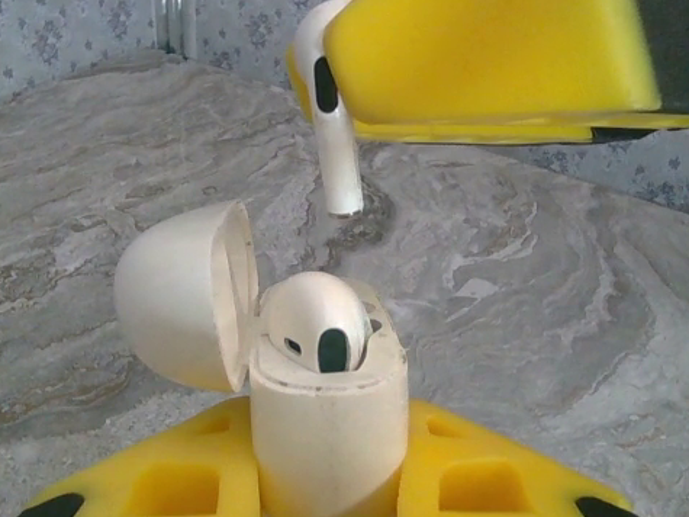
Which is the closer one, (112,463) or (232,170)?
(112,463)

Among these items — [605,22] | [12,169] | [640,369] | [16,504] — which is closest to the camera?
[605,22]

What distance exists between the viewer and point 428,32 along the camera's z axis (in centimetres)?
7.2

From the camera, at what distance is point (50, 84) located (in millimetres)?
601

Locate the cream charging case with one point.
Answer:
[327, 434]

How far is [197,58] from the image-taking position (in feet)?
2.64

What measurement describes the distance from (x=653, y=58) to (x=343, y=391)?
54 mm

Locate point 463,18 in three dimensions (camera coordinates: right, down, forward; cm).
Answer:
(1.5, -3.0, 7.0)

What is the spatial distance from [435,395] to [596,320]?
0.500 feet

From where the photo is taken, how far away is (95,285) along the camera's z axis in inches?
14.92

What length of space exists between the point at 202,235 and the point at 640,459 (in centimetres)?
34.3

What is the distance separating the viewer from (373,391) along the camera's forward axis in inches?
2.58

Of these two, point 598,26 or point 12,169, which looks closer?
point 598,26

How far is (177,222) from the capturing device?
0.07 m

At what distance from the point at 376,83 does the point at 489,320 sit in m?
0.35

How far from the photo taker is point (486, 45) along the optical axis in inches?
2.76

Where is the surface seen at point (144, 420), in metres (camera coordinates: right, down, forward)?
(-0.108, 0.087, 0.307)

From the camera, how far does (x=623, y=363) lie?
391 mm
